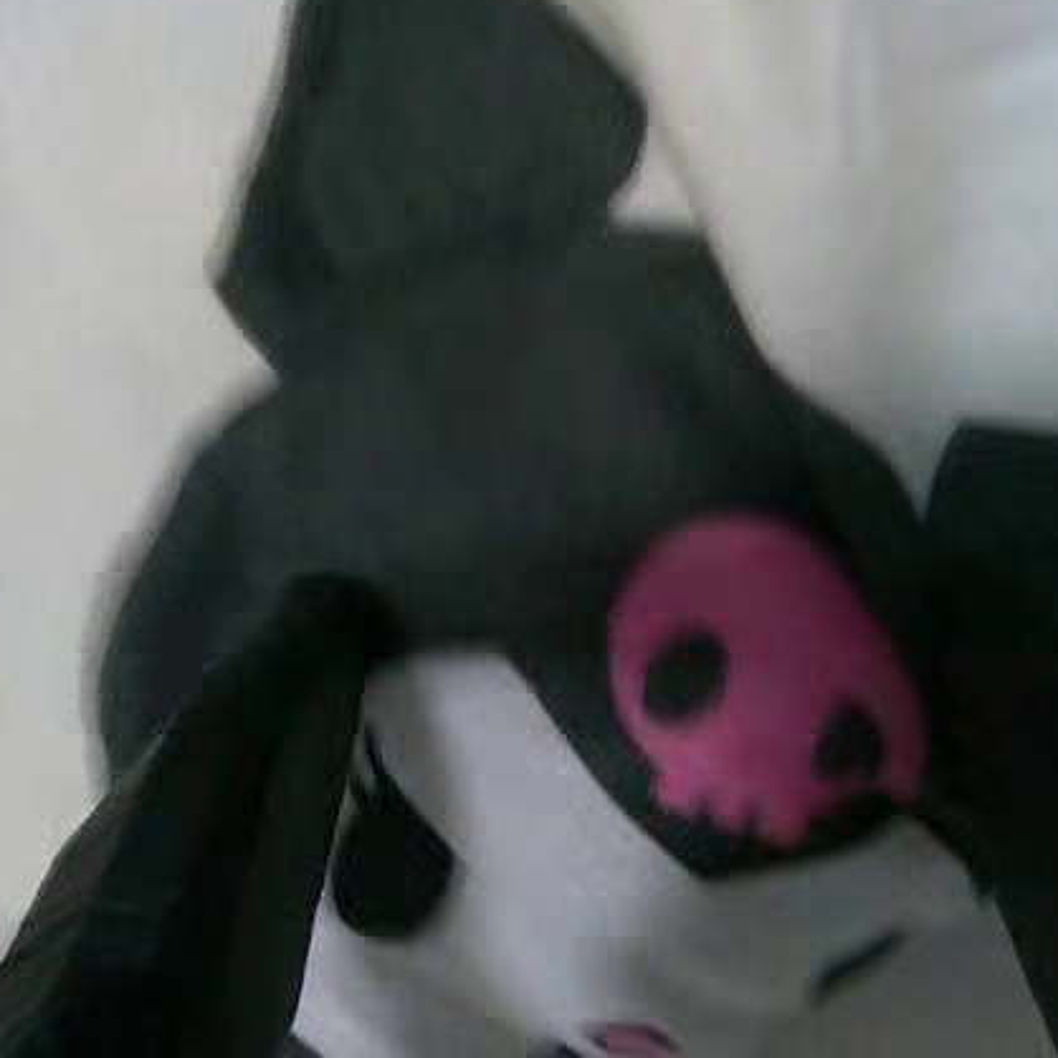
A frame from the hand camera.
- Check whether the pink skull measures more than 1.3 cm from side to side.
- Yes
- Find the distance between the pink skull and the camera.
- About 9.1 cm
